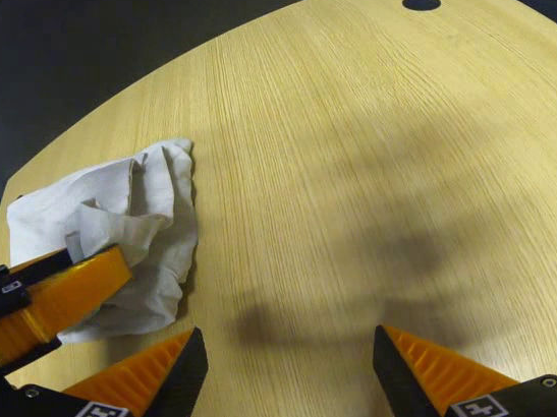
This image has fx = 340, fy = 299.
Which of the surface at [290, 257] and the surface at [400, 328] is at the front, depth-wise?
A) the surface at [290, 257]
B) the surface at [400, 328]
B) the surface at [400, 328]
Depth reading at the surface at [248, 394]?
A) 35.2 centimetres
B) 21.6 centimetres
B) 21.6 centimetres
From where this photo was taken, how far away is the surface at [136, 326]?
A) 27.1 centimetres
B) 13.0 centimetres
A) 27.1 centimetres
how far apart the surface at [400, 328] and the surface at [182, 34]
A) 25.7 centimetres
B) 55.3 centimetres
B) 55.3 centimetres
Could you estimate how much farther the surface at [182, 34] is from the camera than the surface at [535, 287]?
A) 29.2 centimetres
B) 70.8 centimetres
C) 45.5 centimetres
A) 29.2 centimetres
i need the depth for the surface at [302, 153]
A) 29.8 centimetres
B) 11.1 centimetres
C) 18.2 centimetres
A) 29.8 centimetres
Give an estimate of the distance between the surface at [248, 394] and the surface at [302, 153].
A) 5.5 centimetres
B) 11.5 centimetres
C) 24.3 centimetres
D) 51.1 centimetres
C) 24.3 centimetres
